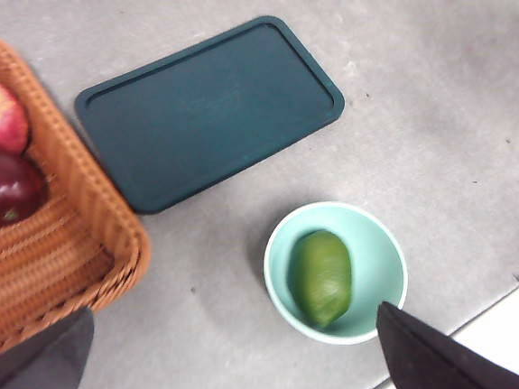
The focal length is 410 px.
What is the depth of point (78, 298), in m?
0.315
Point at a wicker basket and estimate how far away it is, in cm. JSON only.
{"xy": [114, 243], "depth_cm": 35.6}
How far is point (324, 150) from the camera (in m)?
0.442
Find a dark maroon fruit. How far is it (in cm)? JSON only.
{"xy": [1, 188], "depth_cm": 33.6}
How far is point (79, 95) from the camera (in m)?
0.440
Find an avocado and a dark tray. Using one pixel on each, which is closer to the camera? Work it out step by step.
Avocado: at (321, 275), depth ≈ 34.5 cm
Dark tray: at (212, 107), depth ≈ 44.8 cm
Compare the depths: 34.5 < 44.8
Answer: avocado
